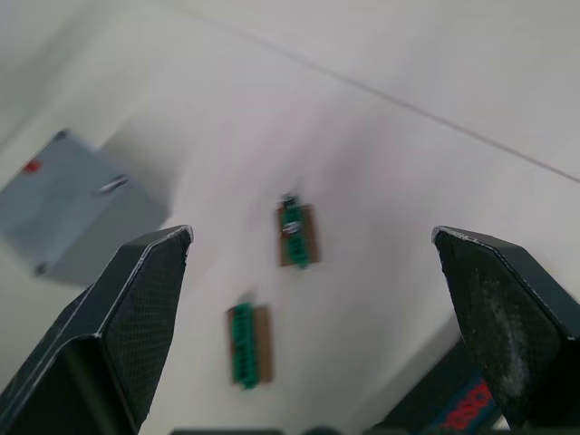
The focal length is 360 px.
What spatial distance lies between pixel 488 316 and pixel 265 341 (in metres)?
0.17

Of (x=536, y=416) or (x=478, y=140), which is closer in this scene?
(x=536, y=416)

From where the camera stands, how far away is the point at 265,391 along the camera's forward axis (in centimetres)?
21.6

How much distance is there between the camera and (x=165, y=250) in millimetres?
83

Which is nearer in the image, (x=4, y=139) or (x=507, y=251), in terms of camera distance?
(x=507, y=251)

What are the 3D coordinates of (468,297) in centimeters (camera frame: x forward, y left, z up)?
(8.4, -4.2, -2.1)

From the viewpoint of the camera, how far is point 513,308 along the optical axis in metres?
0.07

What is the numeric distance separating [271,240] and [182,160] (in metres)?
0.10

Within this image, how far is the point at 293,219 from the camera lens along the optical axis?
0.25 metres

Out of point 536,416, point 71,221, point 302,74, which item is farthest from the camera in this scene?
point 302,74

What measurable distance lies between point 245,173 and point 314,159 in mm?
53

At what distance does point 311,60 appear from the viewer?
11.89 inches

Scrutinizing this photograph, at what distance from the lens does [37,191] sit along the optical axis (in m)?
0.21

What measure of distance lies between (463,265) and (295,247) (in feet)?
0.52

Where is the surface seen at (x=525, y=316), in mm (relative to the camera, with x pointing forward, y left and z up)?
(64, -43, -19)

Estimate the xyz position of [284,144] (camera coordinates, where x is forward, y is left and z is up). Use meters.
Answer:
(0.275, 0.006, 0.052)

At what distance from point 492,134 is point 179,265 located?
0.797 feet

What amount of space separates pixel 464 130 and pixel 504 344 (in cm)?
22.0

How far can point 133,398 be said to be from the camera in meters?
0.07

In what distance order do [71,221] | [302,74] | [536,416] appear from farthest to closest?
[302,74], [71,221], [536,416]

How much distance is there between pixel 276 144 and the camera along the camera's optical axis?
27.6cm

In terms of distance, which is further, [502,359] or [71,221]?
[71,221]

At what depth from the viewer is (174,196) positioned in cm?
27.1
